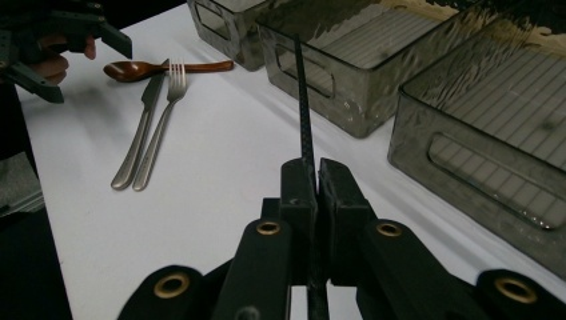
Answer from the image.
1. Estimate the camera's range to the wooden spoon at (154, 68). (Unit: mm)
around 396 mm
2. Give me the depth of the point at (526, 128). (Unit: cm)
around 25.5 cm
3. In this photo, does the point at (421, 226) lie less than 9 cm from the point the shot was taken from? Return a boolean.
false
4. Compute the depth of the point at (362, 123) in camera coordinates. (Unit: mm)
around 259 mm
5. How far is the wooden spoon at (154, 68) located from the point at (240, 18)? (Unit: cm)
around 15.4 cm
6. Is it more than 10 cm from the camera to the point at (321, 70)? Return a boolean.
true
